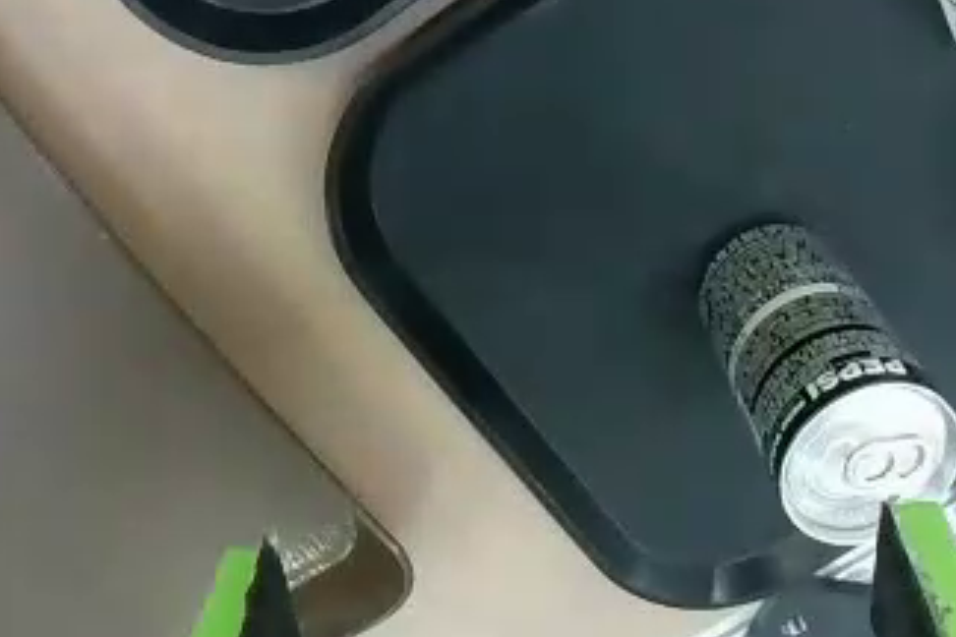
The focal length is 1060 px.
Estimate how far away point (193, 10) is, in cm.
31.9
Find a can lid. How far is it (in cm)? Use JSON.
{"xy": [889, 443], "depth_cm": 26.9}
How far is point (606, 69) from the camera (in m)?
0.34
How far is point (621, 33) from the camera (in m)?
0.34
